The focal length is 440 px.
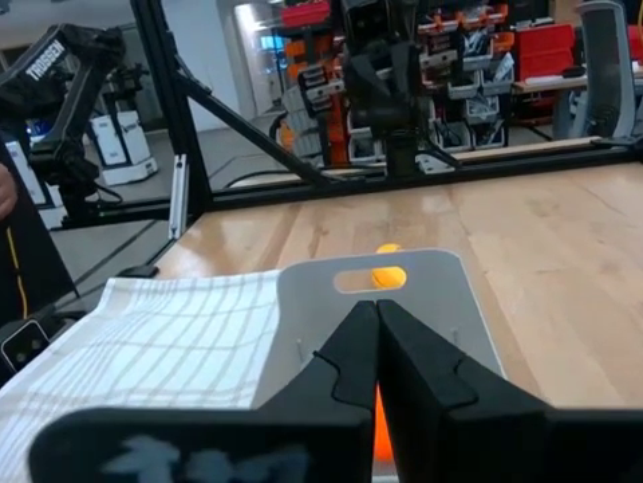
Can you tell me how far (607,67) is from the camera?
1.597 m

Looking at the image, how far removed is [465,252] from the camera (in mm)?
475

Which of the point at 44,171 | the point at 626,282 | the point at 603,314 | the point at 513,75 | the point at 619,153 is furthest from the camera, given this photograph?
the point at 513,75

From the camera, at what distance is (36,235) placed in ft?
7.840

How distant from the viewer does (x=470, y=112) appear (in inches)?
83.75

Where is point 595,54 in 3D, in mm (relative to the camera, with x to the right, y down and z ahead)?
(1056, -720, 1649)

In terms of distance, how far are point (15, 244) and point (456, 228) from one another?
7.997 ft

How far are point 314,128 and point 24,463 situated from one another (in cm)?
246.2

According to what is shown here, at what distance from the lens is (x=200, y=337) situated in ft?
1.278

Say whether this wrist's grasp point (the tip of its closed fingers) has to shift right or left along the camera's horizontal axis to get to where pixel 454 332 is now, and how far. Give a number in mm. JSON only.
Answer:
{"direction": "right", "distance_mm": 83}

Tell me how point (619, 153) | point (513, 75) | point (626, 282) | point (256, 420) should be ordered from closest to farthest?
1. point (256, 420)
2. point (626, 282)
3. point (619, 153)
4. point (513, 75)

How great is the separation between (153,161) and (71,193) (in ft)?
10.719

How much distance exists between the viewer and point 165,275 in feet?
1.816

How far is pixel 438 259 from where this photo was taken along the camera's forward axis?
323 millimetres

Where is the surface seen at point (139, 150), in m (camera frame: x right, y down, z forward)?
(-1.549, -0.773, 3.764)

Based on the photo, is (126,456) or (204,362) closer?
(126,456)

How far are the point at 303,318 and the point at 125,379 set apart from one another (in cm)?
14.4

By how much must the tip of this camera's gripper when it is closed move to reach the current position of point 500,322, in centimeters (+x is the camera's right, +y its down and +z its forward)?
(13.6, 4.8, 24.9)

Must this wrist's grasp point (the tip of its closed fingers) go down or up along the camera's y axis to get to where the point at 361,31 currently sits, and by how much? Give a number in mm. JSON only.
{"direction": "up", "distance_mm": 252}

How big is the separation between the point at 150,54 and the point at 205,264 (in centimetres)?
35.5

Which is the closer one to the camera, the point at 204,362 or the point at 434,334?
the point at 434,334

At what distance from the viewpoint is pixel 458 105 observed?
2.182 meters

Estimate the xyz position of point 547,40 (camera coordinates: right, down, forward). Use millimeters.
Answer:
(1097, -973, 2086)

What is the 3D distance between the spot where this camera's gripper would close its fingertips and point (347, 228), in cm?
48.8

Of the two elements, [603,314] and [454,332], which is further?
[603,314]

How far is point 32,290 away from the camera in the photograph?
2311 millimetres

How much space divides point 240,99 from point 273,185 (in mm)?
4546
